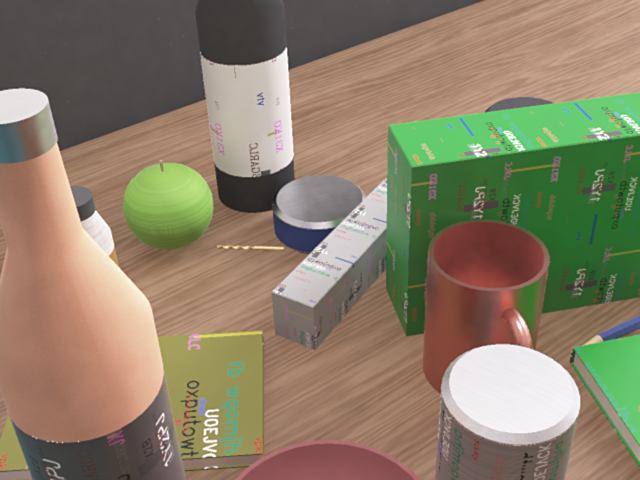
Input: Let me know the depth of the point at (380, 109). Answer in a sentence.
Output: Measured from the camera, the point at (380, 109) is 96.1 cm away.
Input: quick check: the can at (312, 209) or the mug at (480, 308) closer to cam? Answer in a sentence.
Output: For the can at (312, 209) versus the mug at (480, 308), closer to the camera is the mug.
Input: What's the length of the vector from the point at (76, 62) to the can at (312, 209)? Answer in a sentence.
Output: The estimated distance from the can at (312, 209) to the point at (76, 62) is 33.8 cm.
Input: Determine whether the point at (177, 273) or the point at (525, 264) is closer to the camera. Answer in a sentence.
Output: Of the point at (525, 264) and the point at (177, 273), the one nearer the lens is the point at (525, 264).
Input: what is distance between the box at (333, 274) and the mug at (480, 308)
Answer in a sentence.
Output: Measured point to point, the box at (333, 274) and the mug at (480, 308) are 14.3 cm apart.
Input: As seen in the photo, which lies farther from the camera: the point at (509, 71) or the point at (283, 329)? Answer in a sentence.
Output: Given the point at (509, 71) and the point at (283, 329), the farther one from the lens is the point at (509, 71).
